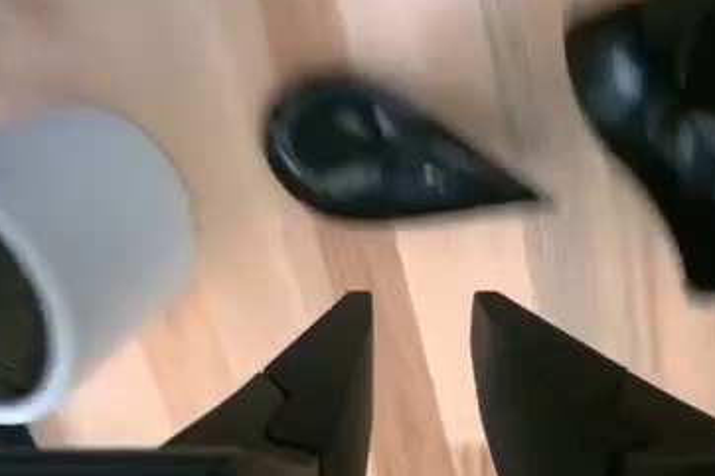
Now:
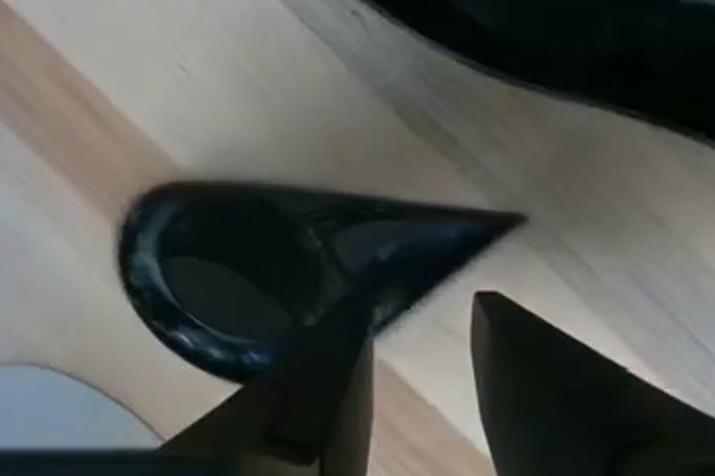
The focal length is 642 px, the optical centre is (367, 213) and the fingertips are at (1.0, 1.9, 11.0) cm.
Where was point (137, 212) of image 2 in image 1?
[298, 85]
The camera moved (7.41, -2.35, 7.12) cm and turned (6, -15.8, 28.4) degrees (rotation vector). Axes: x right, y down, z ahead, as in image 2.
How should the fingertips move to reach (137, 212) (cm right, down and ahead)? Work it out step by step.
In image 1: (298, 85)
Lens distortion: small
Without the rotation = (298, 85) rotated by (-6, 15.8, -28.4) degrees = (433, 156)
Parallax in x = 433 - 137 = 296 px
Pixels from centre = 433 - 367 = 66 px
Depth = (focal length * move right - pixels from centre * move ahead) / parallax = (642 * 7.41 - 66 * 7.12) / 296 = (4757.22 - 469.92) / 296 = 4287.3 / 296 = 14.5 cm
Right of the camera = (x - centre x) * depth / focal length = (137 - 367) * 14.5 / 642 = -5.2 cm
Down from the camera = (y - centre y) * depth / focal length = (212 - 213) * 14.5 / 642 = 0.0 cm
From the fingertips = (right, down, depth) - fingertips = (-5.2, 0.0, 14.5) - (1.0, 1.9, 11.0) = (-6.2, -1.9, 3.5) cm
Would closing now pinch that exact spot? no
